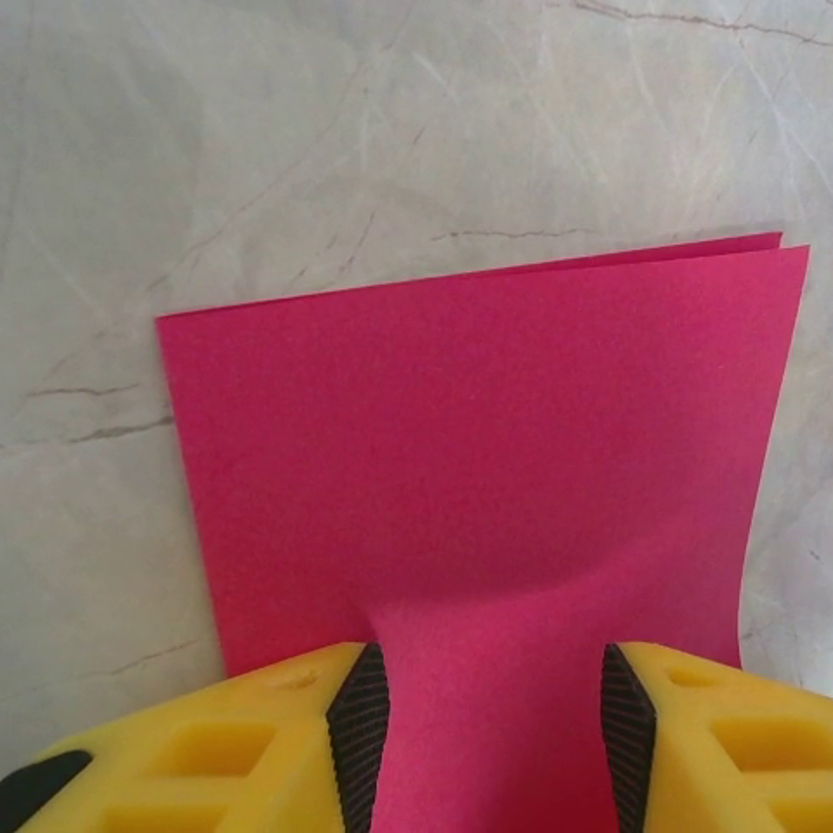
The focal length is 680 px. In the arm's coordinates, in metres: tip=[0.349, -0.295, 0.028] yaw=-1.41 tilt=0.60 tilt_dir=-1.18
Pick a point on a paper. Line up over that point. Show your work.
Paper: pixel (485, 472)
Where the gripper would land: (457, 643)
Offset right in the image ≈ 0.004 m
Offset up in the image ≈ 0.027 m
Image right, in the arm's axes = (cos(yaw), sin(yaw)) = (cos(-1.41), sin(-1.41)) = (0.160, -0.987)
Image up, in the arm's axes = (-sin(yaw), cos(yaw)) = (0.987, 0.160)
Move = offset right × image right + offset up × image up = 0.004 × (0.160, -0.987) + 0.027 × (0.987, 0.160) = (0.027, 0.000) m
Target = tip + move = (0.349, -0.295) + (0.027, 0.000) = (0.376, -0.295) m
Length of the move = √(0.027² + 0.000²) = 0.027 m
Lined up before moving (within 0.02 m)? 0.027 ≥ 0.02, so no
